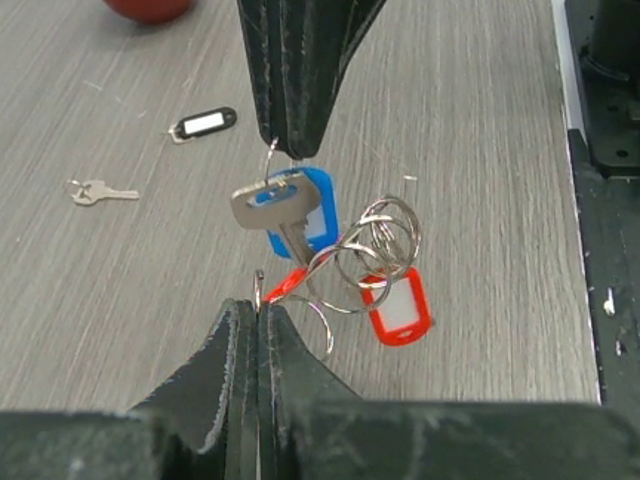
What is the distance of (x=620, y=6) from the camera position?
35.7 cm

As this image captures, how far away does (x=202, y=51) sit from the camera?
0.513 meters

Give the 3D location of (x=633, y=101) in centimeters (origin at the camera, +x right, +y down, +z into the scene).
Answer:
(19.3, -8.6, 37.5)

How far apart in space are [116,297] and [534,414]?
350mm

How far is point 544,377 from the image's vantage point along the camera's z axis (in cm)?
28.6

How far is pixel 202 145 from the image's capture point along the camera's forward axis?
43.2 centimetres

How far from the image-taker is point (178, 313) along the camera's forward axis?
341 millimetres

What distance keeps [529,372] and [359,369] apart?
0.082 metres

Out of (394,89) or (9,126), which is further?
(9,126)

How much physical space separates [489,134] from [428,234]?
9.3cm

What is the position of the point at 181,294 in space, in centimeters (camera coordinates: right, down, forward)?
(-8.5, 3.3, 34.9)

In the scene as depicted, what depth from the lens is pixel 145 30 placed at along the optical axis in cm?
55.2

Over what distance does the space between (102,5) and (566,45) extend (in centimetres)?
45.4

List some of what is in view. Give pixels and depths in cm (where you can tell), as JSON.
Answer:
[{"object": "bare silver key", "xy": [101, 193], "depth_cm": 41.5}, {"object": "red-headed key", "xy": [400, 305]}, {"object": "blue-headed key", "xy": [297, 206], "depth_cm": 15.6}, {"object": "black tag", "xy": [205, 122], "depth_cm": 44.2}]

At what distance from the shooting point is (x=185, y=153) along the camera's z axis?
0.430 metres

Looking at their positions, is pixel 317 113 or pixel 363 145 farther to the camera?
pixel 363 145

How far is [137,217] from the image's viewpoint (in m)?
0.397
